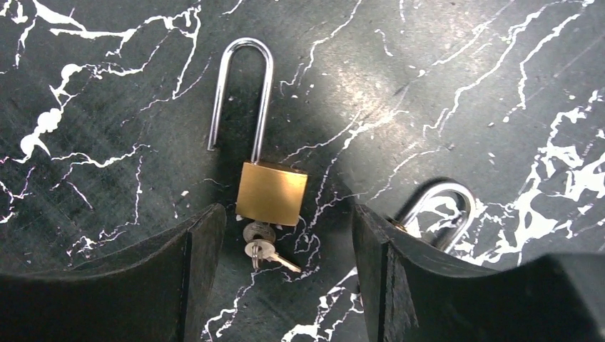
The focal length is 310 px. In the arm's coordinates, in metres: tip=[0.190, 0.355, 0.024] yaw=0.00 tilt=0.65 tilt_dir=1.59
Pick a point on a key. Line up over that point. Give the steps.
Key: at (257, 234)
Where the gripper would land: (286, 210)
Gap right in the image ~ -0.014 m
Gap up in the image ~ -0.013 m
Image right, in the arm's axes = (cos(yaw), sin(yaw)) = (cos(0.00), sin(0.00)) = (1.000, 0.000)
Image up, in the arm's axes = (-sin(yaw), cos(yaw)) = (0.000, 1.000)
Move = gap right * image right + gap up * image up = -0.014 * (1.000, 0.000) + (-0.013) * (0.000, 1.000) = (-0.014, -0.013) m
Goal = tip + move = (0.190, 0.355) + (-0.014, -0.013) = (0.176, 0.342) m
Length of the move = sqrt((-0.014)**2 + (-0.013)**2) = 0.019 m
Lined up before moving (within 0.02 m)? 0.019 < 0.02, so yes
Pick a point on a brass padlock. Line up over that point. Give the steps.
Brass padlock: at (272, 193)
Where the gripper would land: (286, 210)
Gap right in the image ~ -0.005 m
Gap up in the image ~ 0.011 m
Image right, in the arm's axes = (cos(yaw), sin(yaw)) = (cos(0.00), sin(0.00)) = (1.000, 0.000)
Image up, in the arm's axes = (-sin(yaw), cos(yaw)) = (0.000, 1.000)
Move = gap right * image right + gap up * image up = -0.005 * (1.000, 0.000) + 0.011 * (0.000, 1.000) = (-0.005, 0.011) m
Goal = tip + move = (0.190, 0.355) + (-0.005, 0.011) = (0.185, 0.366) m
Length of the move = sqrt((-0.005)**2 + 0.011**2) = 0.012 m
Lined up before moving (within 0.02 m)? 0.012 < 0.02, so yes
